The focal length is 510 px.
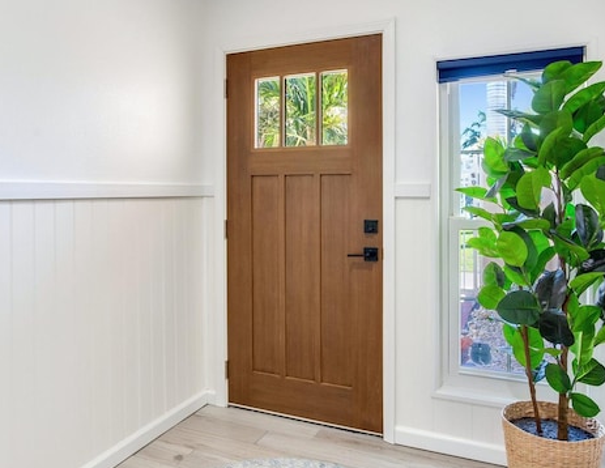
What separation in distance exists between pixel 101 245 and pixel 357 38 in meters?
1.65

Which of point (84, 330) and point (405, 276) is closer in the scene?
point (84, 330)

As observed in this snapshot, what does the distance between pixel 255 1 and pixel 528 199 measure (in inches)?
73.4

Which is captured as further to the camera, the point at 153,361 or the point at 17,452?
the point at 153,361

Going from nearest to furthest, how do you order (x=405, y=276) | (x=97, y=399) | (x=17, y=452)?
(x=17, y=452), (x=97, y=399), (x=405, y=276)

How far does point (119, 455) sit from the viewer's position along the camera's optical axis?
2.33m

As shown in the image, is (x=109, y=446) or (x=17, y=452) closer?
(x=17, y=452)

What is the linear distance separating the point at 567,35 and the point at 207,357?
8.20 ft

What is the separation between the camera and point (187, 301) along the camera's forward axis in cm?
286

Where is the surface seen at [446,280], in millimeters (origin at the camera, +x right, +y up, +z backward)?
(716, -230, -2624)

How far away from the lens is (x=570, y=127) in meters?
1.83

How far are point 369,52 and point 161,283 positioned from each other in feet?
5.30

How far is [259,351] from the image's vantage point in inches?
117

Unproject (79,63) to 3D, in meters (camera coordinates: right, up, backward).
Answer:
(-0.96, 0.73, -2.07)

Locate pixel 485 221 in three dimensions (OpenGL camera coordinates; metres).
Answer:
(0.89, 0.06, -2.55)

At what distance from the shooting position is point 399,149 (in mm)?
2586

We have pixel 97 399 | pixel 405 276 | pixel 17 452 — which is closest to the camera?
pixel 17 452

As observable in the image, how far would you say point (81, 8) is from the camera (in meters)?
2.07

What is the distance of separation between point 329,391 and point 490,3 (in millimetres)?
2106

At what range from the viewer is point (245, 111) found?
2.90m

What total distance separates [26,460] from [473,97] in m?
2.51

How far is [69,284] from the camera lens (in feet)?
6.76

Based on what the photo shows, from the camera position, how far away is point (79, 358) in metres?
2.12
